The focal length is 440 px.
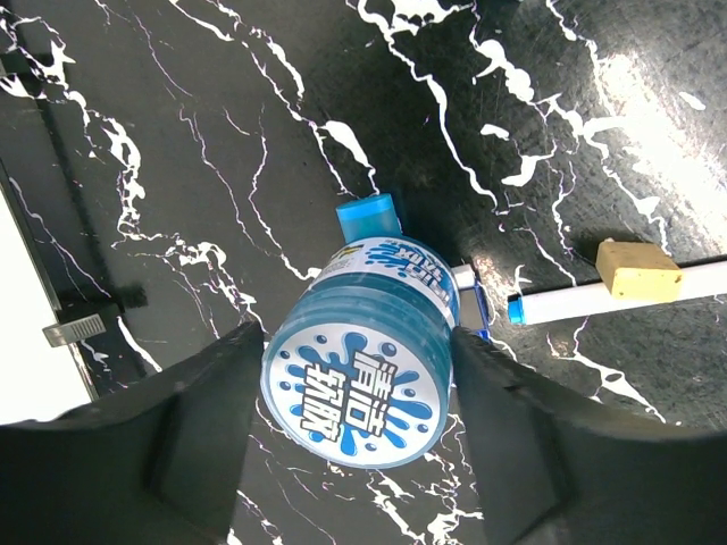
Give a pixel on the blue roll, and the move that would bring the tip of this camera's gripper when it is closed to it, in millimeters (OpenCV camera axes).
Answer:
[362, 392], offset (1, 17, -11)

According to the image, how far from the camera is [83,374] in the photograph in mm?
284

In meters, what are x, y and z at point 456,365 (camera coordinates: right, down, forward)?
(0.030, 0.029, 0.144)

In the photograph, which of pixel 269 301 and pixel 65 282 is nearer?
pixel 269 301

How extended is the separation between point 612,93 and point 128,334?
0.297 meters

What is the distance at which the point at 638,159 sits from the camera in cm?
17.1

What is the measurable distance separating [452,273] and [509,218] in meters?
0.034

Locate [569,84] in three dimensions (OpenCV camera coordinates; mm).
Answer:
(78, -74, 168)

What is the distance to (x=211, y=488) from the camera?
0.325 feet

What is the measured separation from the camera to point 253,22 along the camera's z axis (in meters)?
0.192

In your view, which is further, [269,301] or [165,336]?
[165,336]

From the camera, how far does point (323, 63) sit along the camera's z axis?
0.190 m

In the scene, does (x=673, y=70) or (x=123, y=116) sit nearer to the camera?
(x=673, y=70)

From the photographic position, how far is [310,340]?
13.4 centimetres

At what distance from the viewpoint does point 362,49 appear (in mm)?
184

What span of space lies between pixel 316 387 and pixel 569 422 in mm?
87

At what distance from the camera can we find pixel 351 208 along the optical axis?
0.196m

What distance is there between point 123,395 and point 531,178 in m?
0.166
